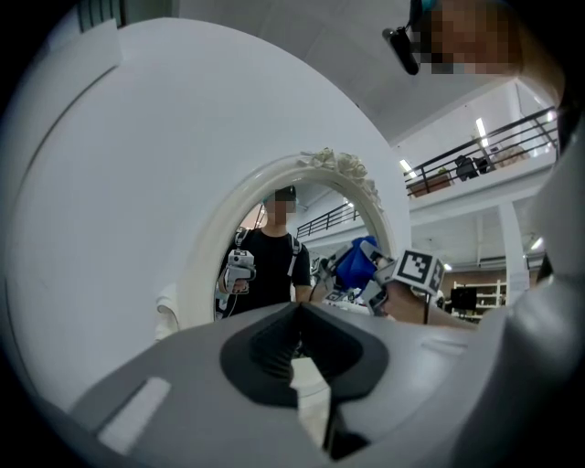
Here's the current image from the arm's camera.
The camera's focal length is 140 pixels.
Prompt: What's the range from the camera to the point at (196,207) in centimeters? Tell me briefly.
Response: The point at (196,207) sits 20.1 cm from the camera.

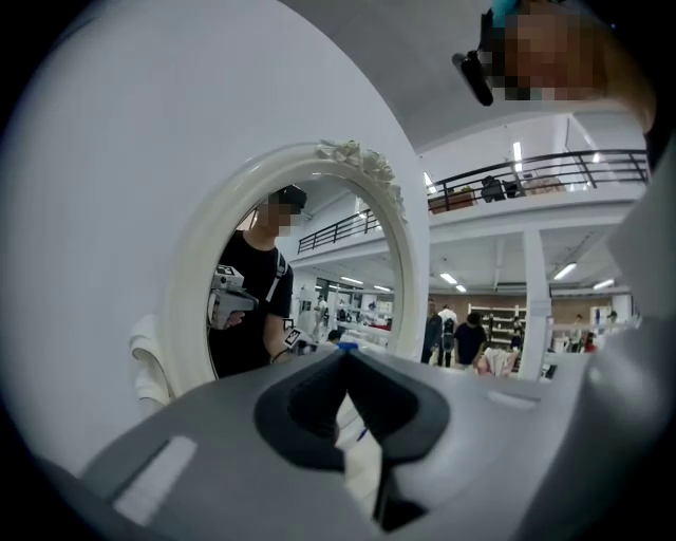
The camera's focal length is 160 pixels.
Prompt: What's the range from the camera to the point at (413,301) in centimeters? Tell me briefly.
Response: The point at (413,301) sits 43.6 cm from the camera.

